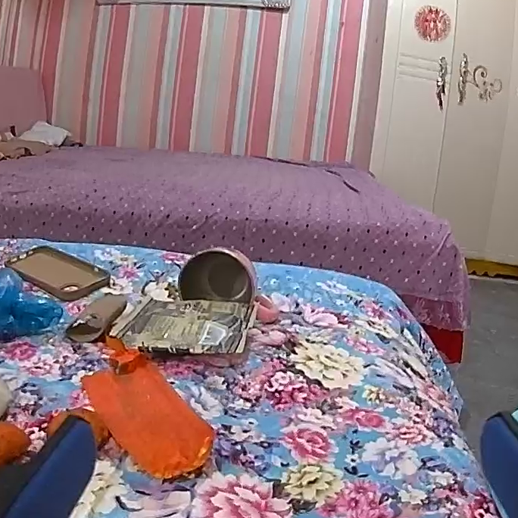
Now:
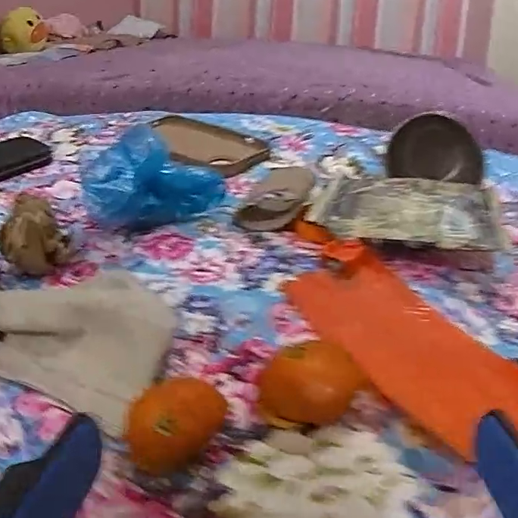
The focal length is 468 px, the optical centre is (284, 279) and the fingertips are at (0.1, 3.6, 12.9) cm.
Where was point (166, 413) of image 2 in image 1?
out of view
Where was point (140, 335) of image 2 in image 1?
out of view
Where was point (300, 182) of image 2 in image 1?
[109, 307]
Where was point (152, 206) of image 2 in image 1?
[11, 324]
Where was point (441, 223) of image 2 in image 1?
[200, 334]
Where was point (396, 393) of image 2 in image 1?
[122, 439]
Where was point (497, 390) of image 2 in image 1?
[191, 442]
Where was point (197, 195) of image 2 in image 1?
[40, 317]
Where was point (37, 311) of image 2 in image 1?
out of view
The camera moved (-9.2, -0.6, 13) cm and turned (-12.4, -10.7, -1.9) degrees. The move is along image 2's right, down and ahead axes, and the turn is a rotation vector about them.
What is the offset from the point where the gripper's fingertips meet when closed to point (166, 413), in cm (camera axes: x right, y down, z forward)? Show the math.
In image 1: out of view, so can't triangulate
Depth ≈ 13.8 cm
Right of the camera ≈ -3.7 cm
Down from the camera ≈ 4.2 cm
From the fingertips = (right, down, depth) − fingertips = (-3.7, 4.2, 13.8) − (0.1, 3.6, 12.9) = (-3.8, 0.6, 0.9) cm
Between the fingers? maybe
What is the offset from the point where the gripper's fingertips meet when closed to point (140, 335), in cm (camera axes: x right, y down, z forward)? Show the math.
In image 1: out of view, so can't triangulate
Depth ≈ 18.0 cm
Right of the camera ≈ -5.8 cm
Down from the camera ≈ 2.3 cm
From the fingertips = (right, down, depth) − fingertips = (-5.8, 2.3, 18.0) − (0.1, 3.6, 12.9) = (-5.9, -1.3, 5.1) cm
Between the fingers? no
